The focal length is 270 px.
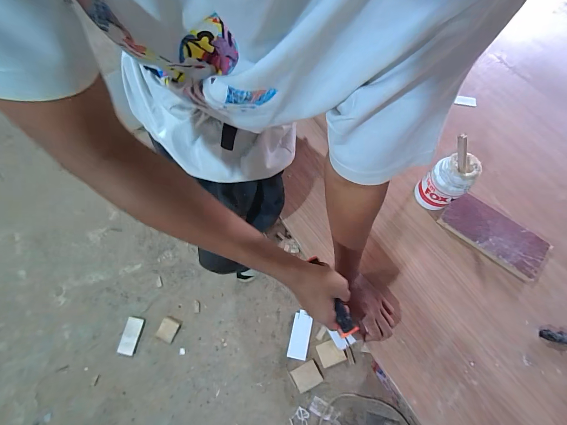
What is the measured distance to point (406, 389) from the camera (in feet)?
1.66

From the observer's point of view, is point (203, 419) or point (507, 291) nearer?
point (507, 291)

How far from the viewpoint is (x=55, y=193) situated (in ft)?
5.18

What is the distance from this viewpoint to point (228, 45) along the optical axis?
0.856ft

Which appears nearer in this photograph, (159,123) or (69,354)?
(159,123)

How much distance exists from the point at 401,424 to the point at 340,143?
50.43 inches

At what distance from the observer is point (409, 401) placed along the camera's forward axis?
1.638ft

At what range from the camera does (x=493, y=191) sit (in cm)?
63.2

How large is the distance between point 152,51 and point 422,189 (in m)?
0.56

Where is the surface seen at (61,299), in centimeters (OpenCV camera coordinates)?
(-103.1, 40.6, 127.3)

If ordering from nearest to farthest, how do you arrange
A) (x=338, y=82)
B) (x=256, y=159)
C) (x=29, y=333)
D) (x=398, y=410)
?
(x=338, y=82) → (x=256, y=159) → (x=398, y=410) → (x=29, y=333)

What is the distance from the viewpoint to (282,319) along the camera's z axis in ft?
4.03

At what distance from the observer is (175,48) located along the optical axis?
0.884ft

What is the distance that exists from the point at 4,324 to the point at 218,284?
96.8 cm

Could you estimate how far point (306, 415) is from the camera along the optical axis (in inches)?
43.48

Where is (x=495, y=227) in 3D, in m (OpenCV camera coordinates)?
(0.460, 0.033, 0.594)

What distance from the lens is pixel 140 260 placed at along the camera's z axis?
1343 mm

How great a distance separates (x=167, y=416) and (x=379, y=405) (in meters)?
0.86

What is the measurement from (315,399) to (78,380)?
3.261ft

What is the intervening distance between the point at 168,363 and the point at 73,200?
1.04 meters

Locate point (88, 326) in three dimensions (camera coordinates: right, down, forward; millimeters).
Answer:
(-878, 513, 1232)

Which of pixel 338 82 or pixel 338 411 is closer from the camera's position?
pixel 338 82

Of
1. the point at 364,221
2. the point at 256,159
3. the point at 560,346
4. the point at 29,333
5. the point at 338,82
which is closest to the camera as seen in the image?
the point at 338,82
